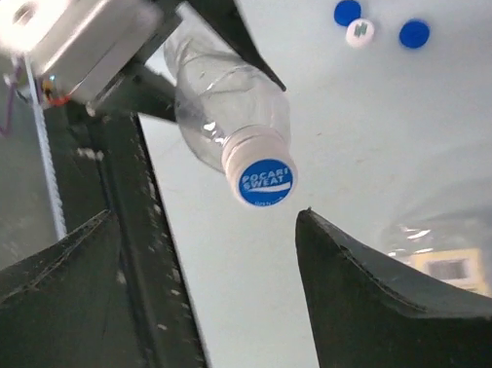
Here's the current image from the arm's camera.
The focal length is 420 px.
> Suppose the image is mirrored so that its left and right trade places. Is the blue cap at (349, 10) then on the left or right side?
left
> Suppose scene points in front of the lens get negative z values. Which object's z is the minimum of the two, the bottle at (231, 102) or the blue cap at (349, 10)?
the blue cap
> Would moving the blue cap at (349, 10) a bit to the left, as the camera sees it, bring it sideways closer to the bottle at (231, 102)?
yes
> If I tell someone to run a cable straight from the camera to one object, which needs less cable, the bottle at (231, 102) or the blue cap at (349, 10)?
the bottle
